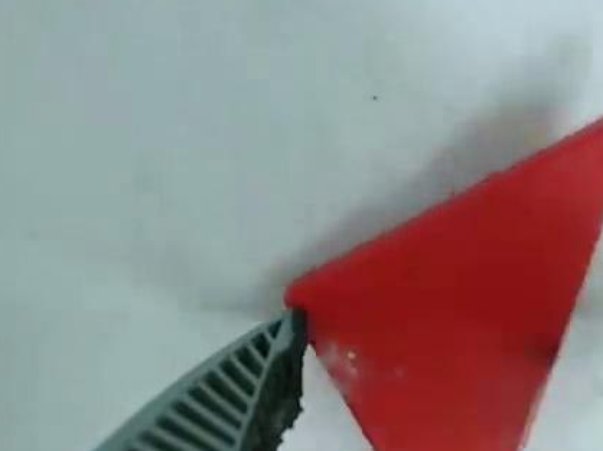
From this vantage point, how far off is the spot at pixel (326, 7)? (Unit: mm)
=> 109 mm
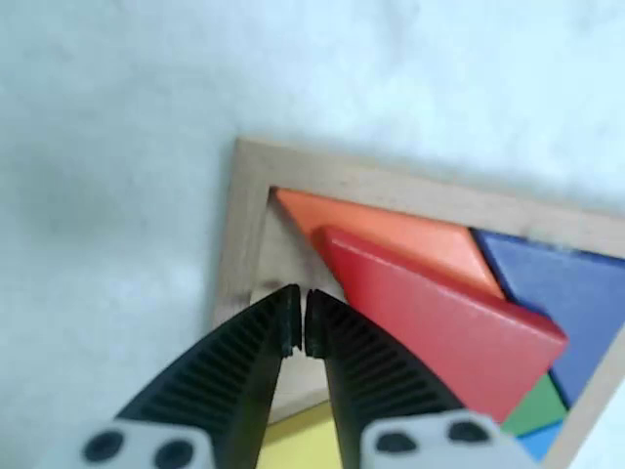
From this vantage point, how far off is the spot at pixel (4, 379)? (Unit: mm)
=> 146 mm
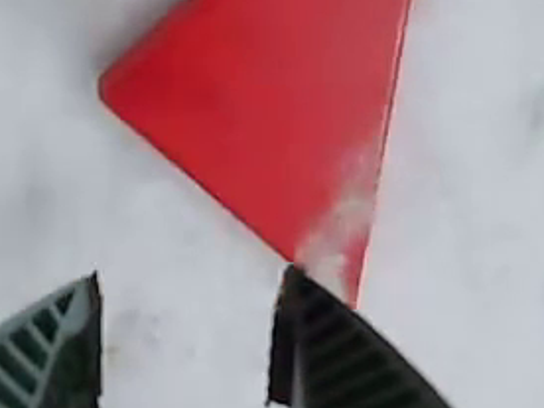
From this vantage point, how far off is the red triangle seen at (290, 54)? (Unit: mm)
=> 147 mm
